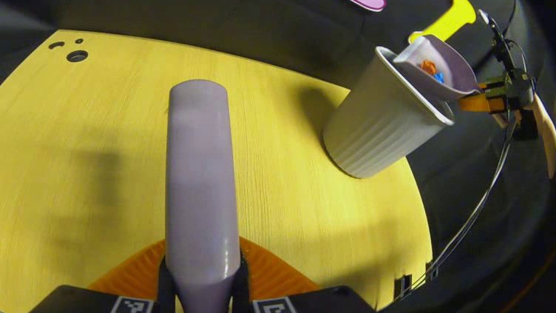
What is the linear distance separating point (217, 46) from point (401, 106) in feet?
1.503

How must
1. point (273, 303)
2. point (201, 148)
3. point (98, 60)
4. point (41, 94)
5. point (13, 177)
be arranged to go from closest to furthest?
point (273, 303) < point (201, 148) < point (13, 177) < point (41, 94) < point (98, 60)

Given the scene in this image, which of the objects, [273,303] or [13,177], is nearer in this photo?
[273,303]

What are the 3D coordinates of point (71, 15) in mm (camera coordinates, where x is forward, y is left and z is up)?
(311, 477, 403)

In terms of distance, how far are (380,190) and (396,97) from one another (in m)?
0.279

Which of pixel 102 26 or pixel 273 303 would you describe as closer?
pixel 273 303

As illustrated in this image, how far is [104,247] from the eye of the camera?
22.3cm

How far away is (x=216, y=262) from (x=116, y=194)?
0.257 metres

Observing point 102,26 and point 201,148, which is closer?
point 201,148

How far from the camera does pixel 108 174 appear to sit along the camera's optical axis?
0.907 ft

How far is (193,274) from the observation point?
0.092m

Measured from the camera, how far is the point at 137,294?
0.068 meters

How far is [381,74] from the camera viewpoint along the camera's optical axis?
373mm

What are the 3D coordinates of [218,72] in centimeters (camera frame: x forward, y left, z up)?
(51.8, 13.4, 22.6)

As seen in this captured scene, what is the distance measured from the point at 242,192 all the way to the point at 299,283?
0.945 ft

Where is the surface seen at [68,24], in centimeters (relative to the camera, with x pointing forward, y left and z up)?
(33.3, 50.9, 39.4)

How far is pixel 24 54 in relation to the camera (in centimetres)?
30.5

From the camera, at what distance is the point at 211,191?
110 mm

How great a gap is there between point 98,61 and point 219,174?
506 mm

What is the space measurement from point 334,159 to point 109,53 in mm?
591

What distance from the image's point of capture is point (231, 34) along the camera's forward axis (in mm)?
494

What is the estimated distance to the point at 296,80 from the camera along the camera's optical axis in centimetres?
65.1

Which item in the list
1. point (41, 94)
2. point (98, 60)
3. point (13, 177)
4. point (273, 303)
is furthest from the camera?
point (98, 60)
